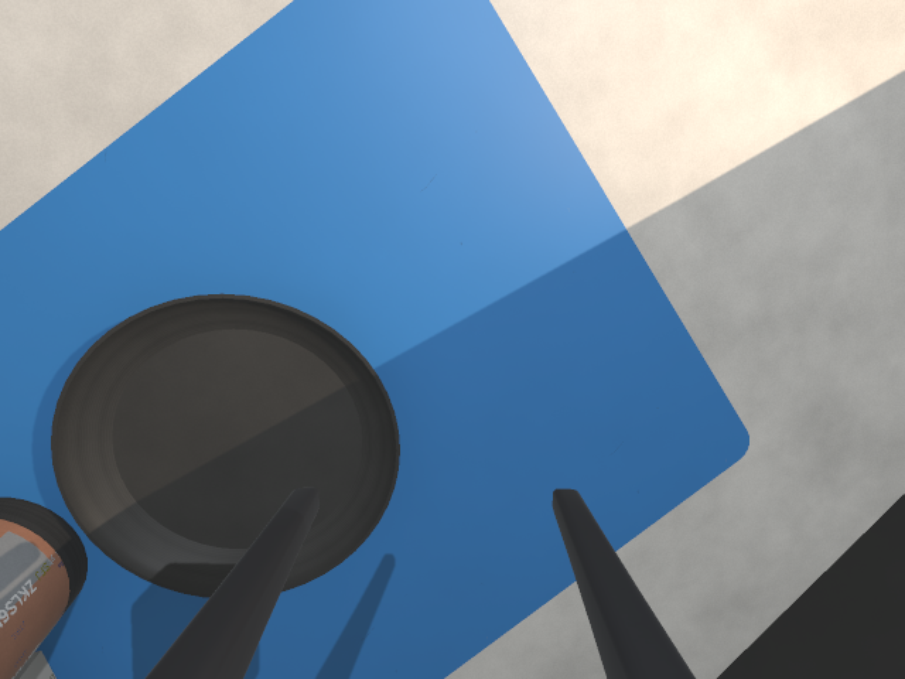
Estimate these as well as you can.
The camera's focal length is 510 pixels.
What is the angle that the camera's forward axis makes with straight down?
16 deg
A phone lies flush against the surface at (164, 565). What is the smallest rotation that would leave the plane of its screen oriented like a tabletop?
40 deg
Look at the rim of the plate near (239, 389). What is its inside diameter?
13.7 cm
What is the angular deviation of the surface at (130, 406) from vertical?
90 deg
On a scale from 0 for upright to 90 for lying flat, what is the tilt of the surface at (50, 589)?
0 deg
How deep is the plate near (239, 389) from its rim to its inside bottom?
1.2 cm
